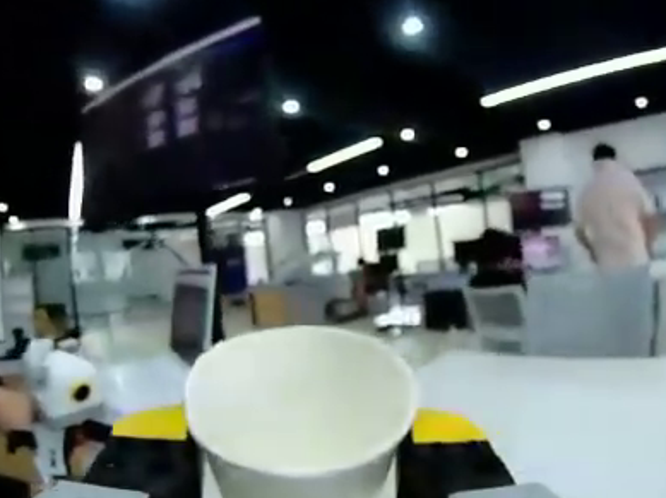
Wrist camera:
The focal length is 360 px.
how far point (374,214) from point (471,259)
Measure in meters. Round it. -> It comes to 1.7 m.
Estimate depth: point (471,259). Measure in meters. Round it. -> It's about 4.7 m away.
How far is point (374,214) from me, looking through this camera? Measure in meters. Round it. -> It's about 5.6 m away.
Quick one: point (17,242) nearer the lens than point (35,397)? -> No
